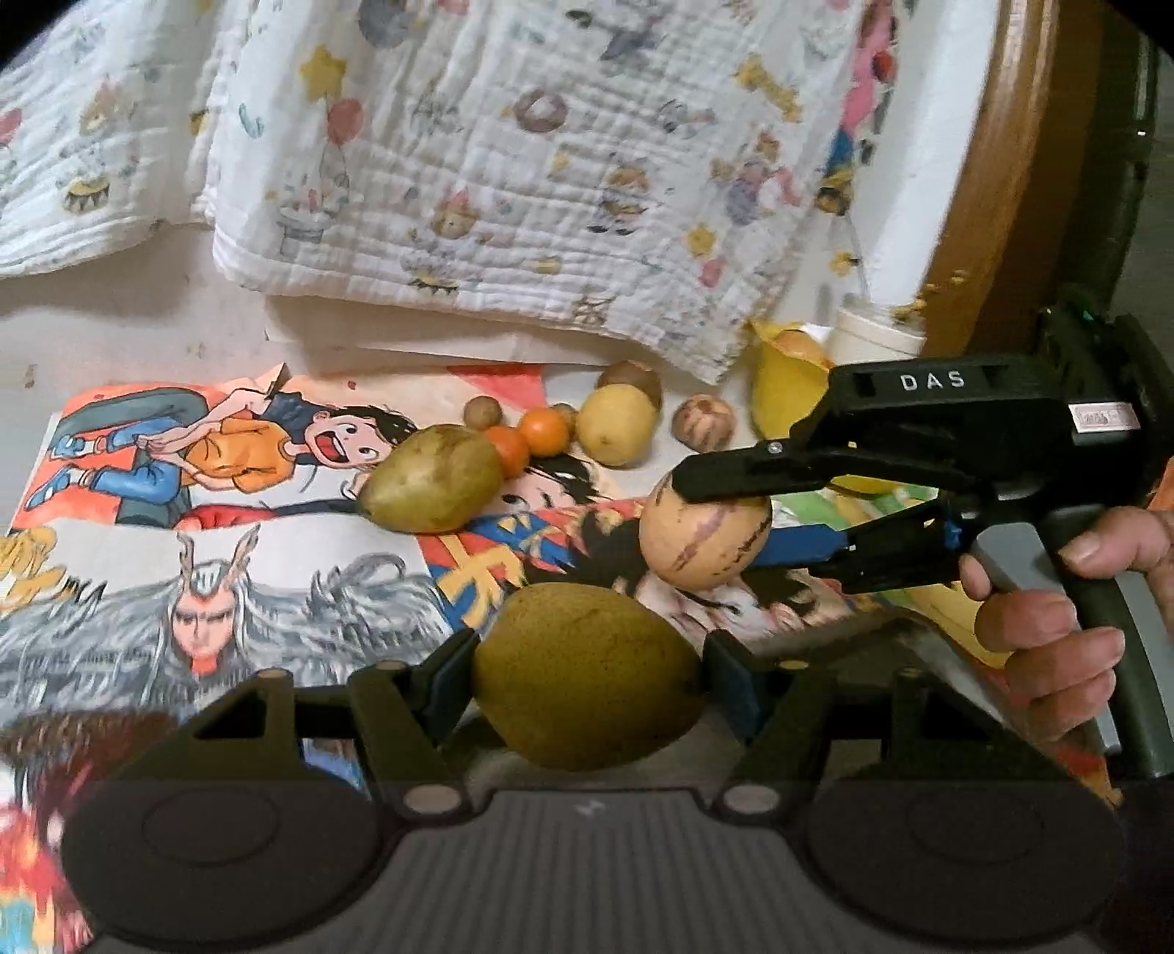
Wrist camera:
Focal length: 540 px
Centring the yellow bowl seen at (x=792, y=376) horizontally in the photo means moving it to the left.
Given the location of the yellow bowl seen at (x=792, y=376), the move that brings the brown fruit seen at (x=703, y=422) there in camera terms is 7.6 cm right, 4.0 cm up and 0.9 cm back.
